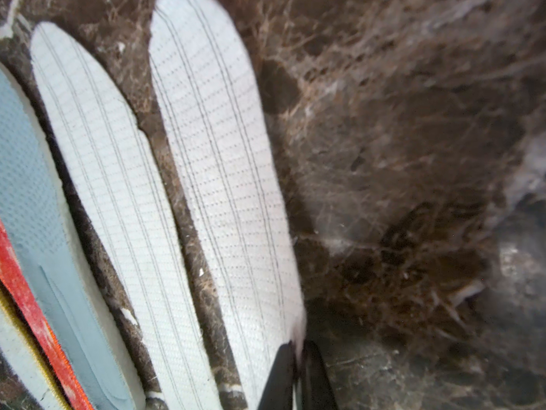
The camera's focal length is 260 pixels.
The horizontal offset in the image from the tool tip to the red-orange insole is 23.7 centimetres left.
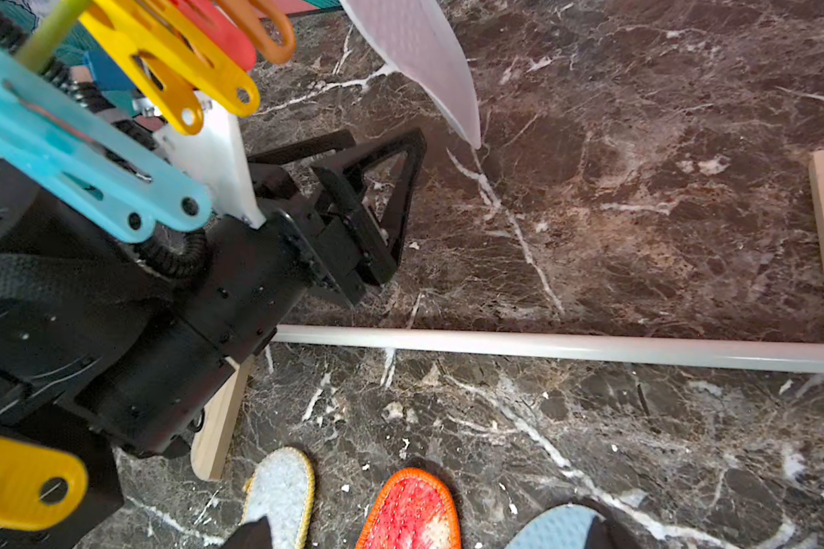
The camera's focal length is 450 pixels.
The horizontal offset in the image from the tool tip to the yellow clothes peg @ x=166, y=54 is 7.0 centimetres left.
